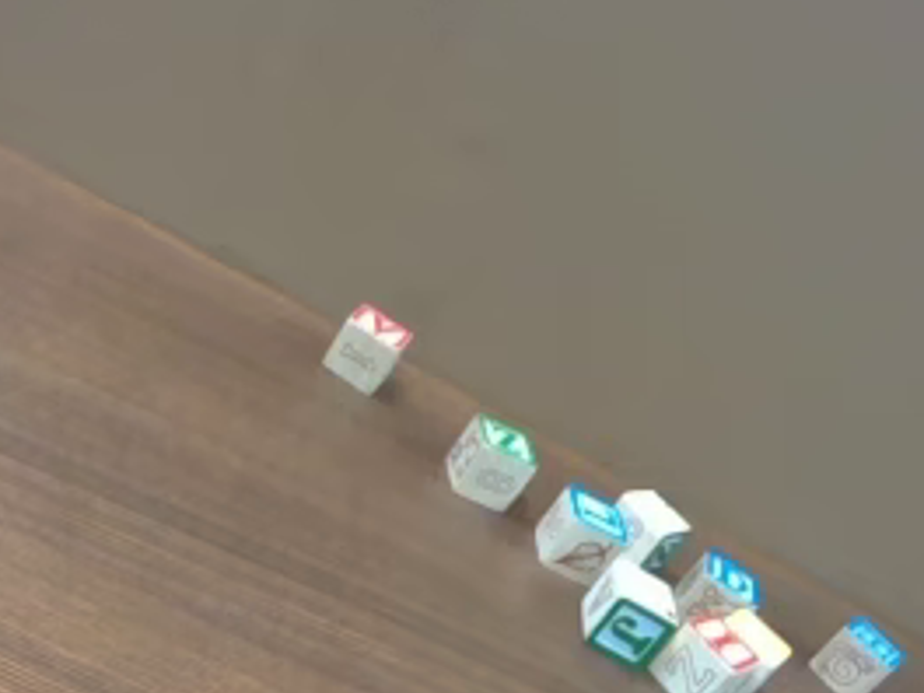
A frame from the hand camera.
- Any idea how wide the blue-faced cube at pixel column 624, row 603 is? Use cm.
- I'd estimate 3.7 cm.
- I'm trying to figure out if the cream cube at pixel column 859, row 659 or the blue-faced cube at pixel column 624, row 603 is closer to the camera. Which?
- The nearer one is the blue-faced cube.
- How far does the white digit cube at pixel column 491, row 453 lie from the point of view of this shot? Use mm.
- I'd estimate 537 mm.
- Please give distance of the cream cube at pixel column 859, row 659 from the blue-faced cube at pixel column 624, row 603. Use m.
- 0.168 m or so.
